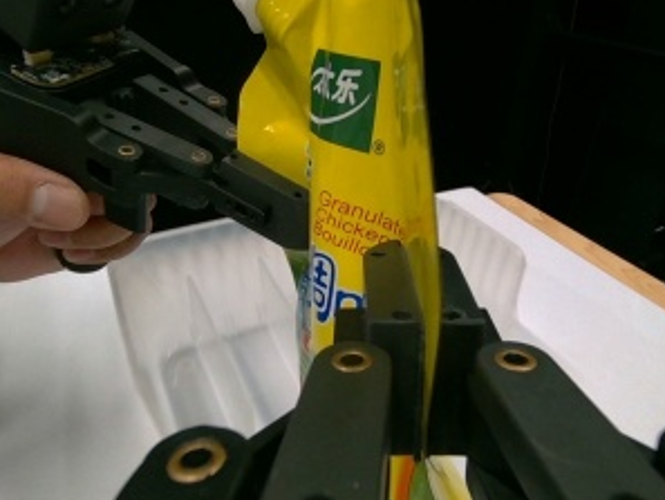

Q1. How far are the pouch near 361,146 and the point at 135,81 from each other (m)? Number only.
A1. 0.13

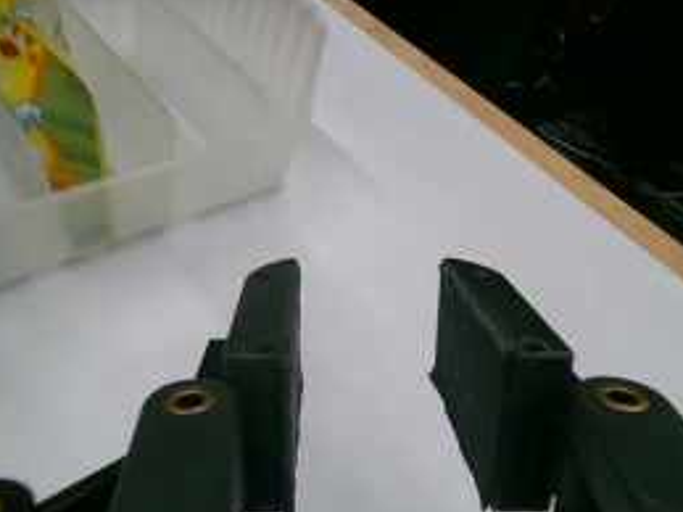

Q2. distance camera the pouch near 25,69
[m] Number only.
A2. 0.21

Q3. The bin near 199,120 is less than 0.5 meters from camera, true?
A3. yes

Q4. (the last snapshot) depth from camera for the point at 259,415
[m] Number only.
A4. 0.07

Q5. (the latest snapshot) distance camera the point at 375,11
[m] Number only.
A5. 1.46

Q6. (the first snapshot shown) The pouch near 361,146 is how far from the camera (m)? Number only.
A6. 0.10

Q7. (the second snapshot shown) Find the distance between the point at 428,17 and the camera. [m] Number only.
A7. 1.53

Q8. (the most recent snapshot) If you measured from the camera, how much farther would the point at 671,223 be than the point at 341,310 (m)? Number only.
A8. 1.42

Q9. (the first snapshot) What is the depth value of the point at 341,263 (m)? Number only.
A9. 0.12

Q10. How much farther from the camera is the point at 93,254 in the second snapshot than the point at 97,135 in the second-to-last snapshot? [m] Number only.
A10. 0.10

